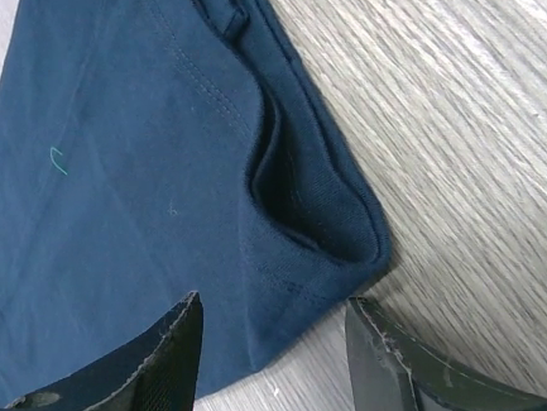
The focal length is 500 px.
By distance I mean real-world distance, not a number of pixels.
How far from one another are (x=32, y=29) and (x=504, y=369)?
0.276m

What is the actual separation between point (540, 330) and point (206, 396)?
0.152 metres

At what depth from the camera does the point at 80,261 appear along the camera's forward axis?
0.275 metres

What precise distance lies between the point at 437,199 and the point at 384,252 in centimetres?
2.2

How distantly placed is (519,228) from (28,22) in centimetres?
26.7

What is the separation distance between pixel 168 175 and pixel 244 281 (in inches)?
2.46

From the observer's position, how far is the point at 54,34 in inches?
10.11

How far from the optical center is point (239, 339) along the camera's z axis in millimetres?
185

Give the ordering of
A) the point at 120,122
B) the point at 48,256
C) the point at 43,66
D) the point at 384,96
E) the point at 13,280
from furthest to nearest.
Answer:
the point at 13,280 → the point at 48,256 → the point at 43,66 → the point at 120,122 → the point at 384,96

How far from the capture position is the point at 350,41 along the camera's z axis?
0.141 meters

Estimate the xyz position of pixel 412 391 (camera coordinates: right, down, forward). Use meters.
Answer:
(0.023, 0.030, 0.078)

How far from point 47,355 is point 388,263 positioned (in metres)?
0.284

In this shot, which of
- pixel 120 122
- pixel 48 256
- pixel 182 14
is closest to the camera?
pixel 182 14

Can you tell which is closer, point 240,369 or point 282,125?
point 282,125

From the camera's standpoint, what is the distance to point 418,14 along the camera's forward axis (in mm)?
126

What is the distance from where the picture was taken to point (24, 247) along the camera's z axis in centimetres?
33.2

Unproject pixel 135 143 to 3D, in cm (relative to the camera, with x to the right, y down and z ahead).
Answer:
(-5.9, -2.6, 21.6)

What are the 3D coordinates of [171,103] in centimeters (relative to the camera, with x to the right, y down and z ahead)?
(-3.9, -3.9, 19.4)

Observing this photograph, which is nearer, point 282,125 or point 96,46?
point 282,125

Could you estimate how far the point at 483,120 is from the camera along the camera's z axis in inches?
4.60

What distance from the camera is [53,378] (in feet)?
1.090

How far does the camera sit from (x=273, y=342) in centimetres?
16.7

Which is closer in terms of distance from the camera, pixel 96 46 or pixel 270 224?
pixel 270 224
